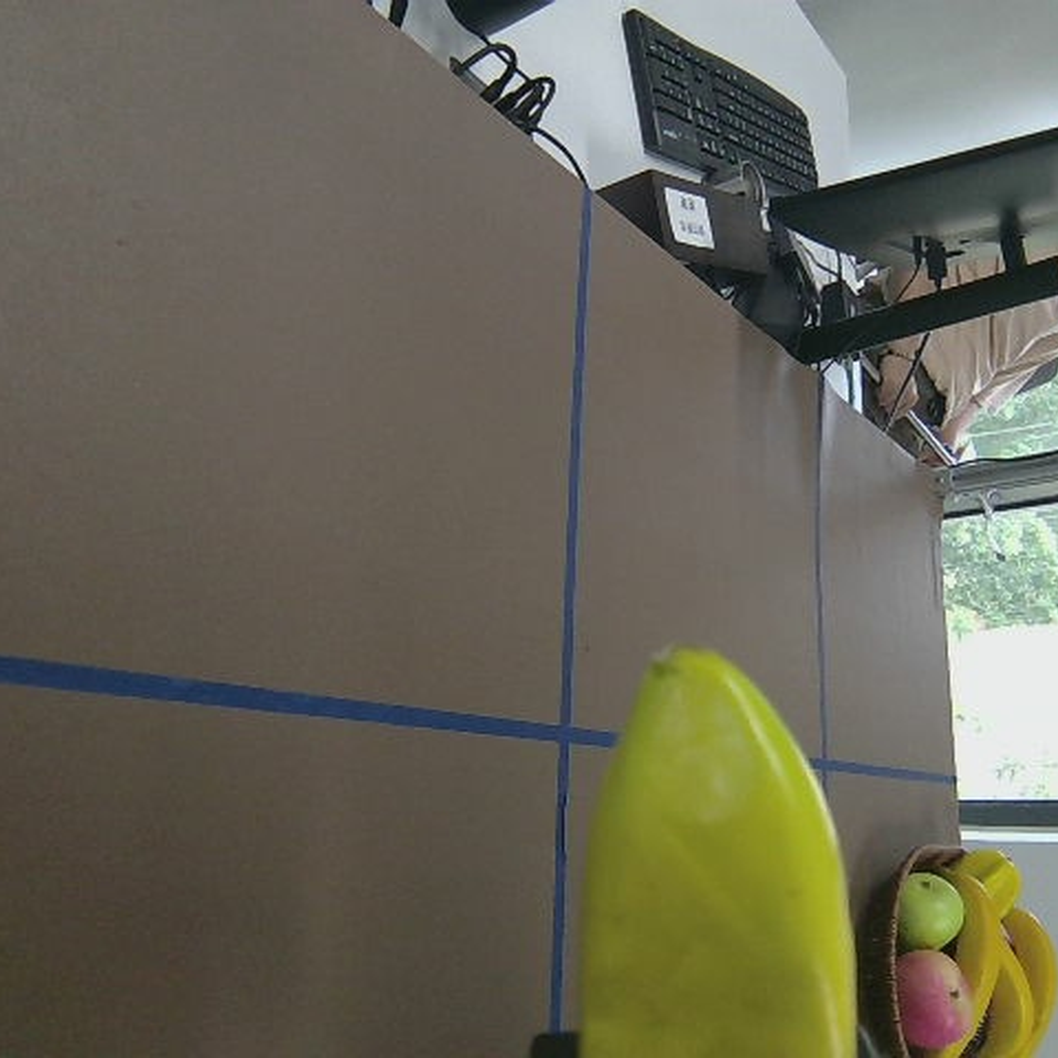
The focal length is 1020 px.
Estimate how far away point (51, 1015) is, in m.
0.379
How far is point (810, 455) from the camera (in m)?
1.034
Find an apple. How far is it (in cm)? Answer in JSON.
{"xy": [931, 990], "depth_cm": 92.7}
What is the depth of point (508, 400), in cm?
64.8
